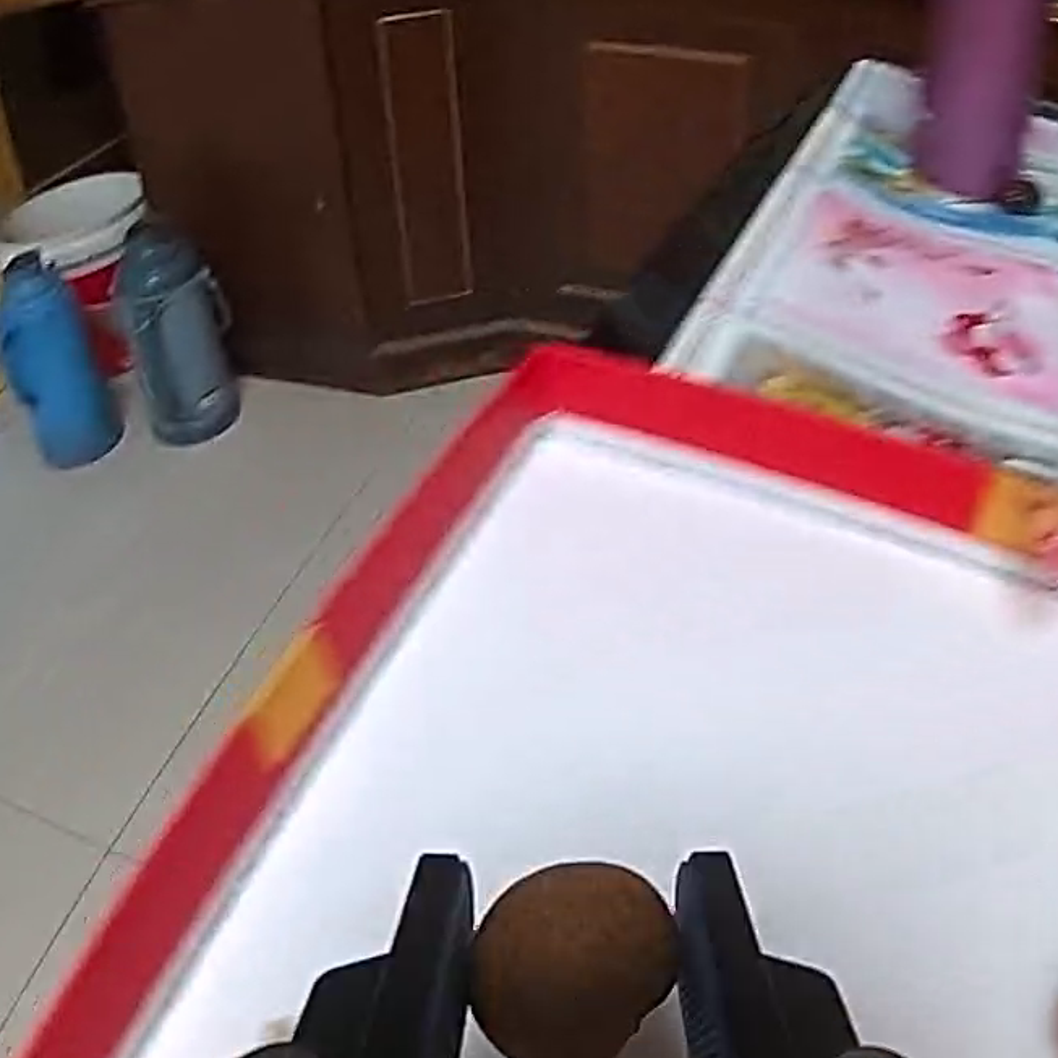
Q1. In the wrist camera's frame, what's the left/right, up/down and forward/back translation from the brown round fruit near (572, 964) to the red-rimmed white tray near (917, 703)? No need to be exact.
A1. right: 77 millimetres, then up: 20 millimetres, then forward: 111 millimetres

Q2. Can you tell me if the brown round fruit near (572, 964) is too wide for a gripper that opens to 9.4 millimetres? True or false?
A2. true

